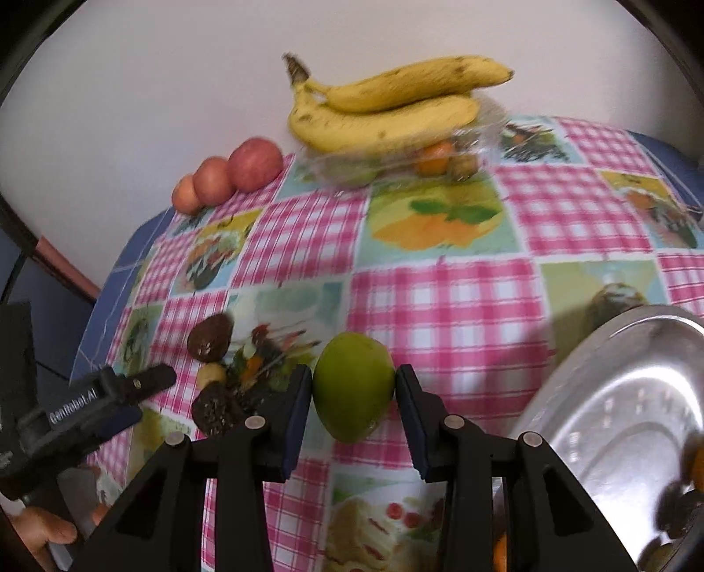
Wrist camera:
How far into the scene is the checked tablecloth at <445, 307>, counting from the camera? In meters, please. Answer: 0.153 m.
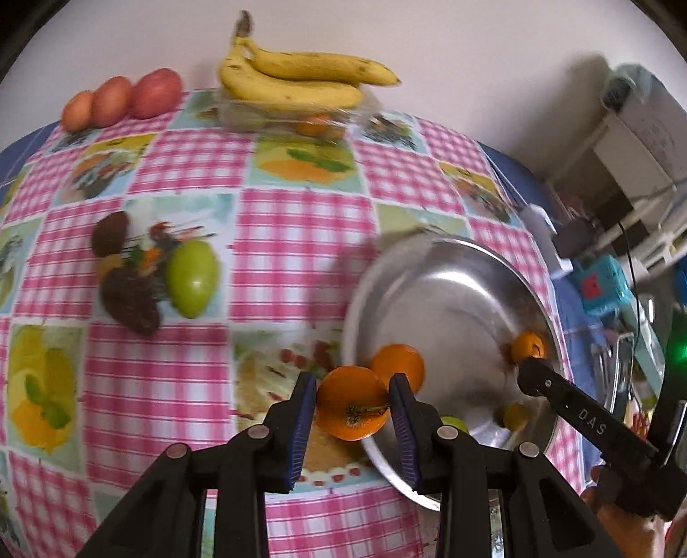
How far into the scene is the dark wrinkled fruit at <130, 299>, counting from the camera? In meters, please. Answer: 0.145 m.
